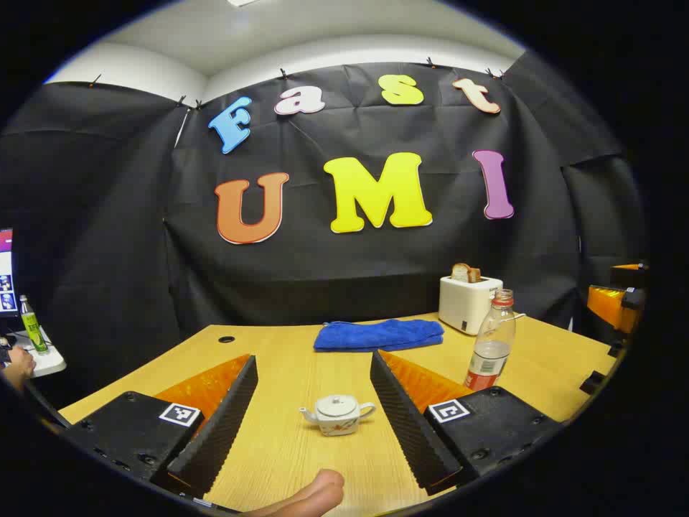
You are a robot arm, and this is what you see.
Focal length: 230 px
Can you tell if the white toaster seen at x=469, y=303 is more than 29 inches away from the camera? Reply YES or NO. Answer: NO
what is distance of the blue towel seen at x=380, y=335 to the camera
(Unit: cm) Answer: 54.5 centimetres
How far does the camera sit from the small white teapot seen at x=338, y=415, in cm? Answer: 21.1 centimetres
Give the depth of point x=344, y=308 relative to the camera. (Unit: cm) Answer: 73.5 centimetres
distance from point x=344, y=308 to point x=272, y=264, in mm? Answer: 293 millimetres
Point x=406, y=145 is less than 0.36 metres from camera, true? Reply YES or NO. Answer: NO
